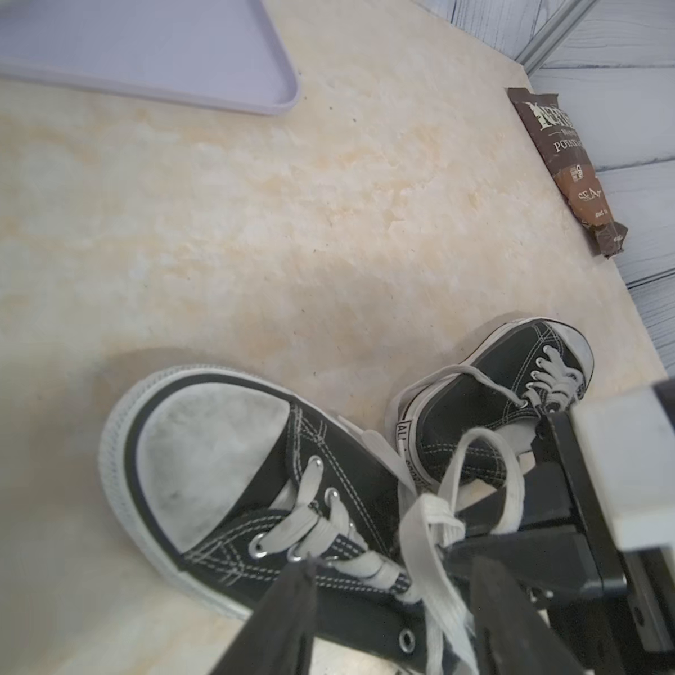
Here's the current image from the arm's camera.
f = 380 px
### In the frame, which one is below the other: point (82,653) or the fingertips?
Point (82,653)

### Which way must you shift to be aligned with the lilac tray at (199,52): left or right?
Left

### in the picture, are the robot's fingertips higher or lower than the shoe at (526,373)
Lower

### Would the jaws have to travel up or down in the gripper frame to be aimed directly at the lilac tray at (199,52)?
Up

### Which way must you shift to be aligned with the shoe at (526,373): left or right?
Right

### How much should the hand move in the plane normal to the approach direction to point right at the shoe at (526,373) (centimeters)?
Right by 11.5 cm; down by 6.1 cm

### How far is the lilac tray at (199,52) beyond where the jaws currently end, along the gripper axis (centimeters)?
23.6 cm

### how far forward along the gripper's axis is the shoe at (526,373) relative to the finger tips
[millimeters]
203 mm

